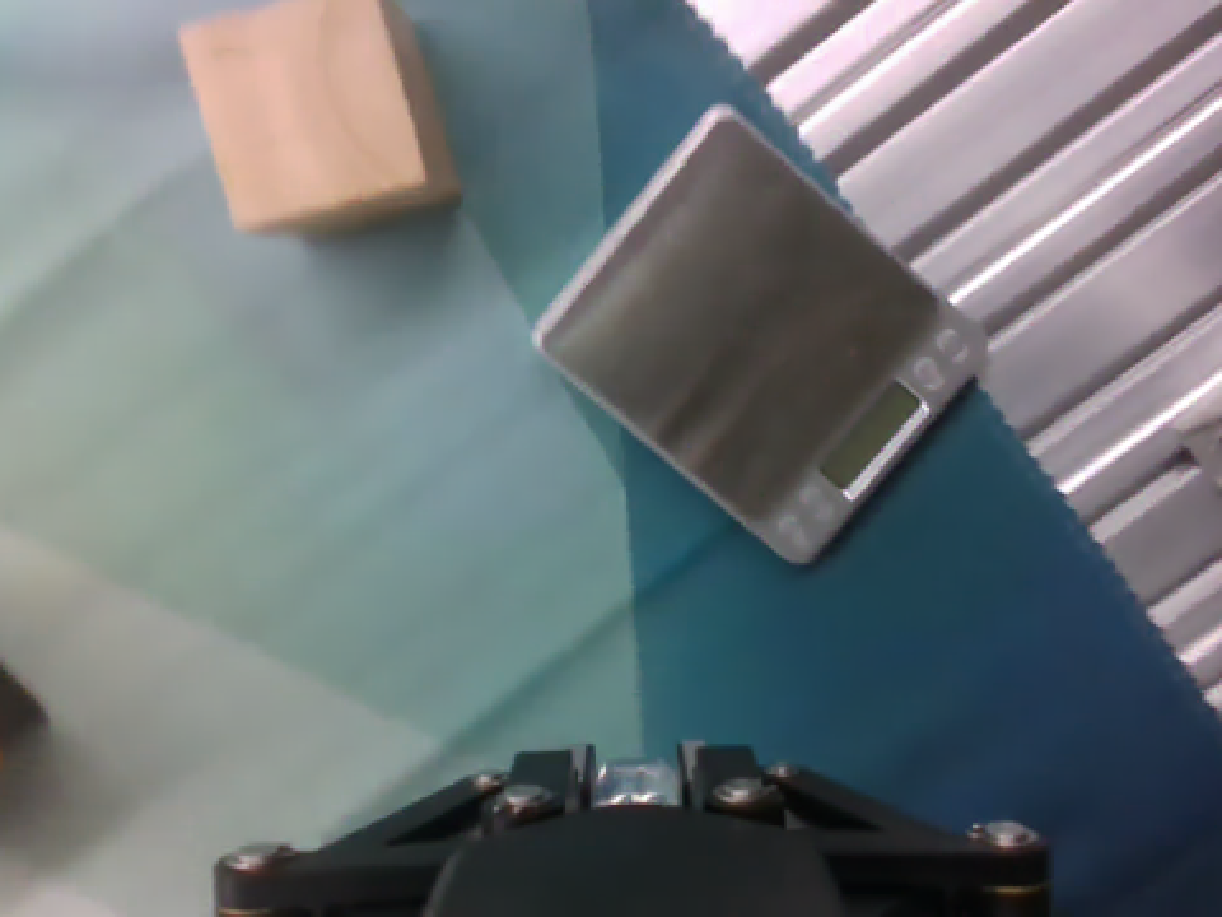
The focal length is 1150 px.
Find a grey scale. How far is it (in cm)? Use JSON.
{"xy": [762, 332], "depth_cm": 39.1}
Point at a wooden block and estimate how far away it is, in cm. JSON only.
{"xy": [316, 108], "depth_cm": 33.8}
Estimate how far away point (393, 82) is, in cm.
33.6
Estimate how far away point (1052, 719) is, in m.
0.43
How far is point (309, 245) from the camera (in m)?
0.40
